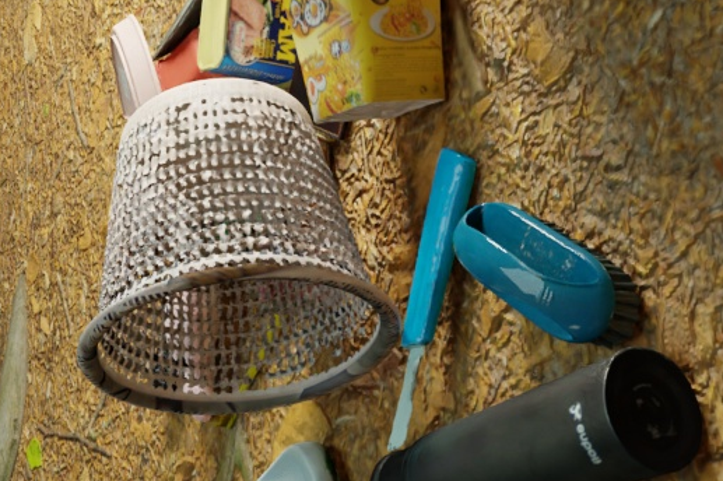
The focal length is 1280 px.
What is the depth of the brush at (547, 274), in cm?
77.8
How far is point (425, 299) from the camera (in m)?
0.883
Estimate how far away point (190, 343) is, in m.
1.169
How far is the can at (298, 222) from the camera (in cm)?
105.8
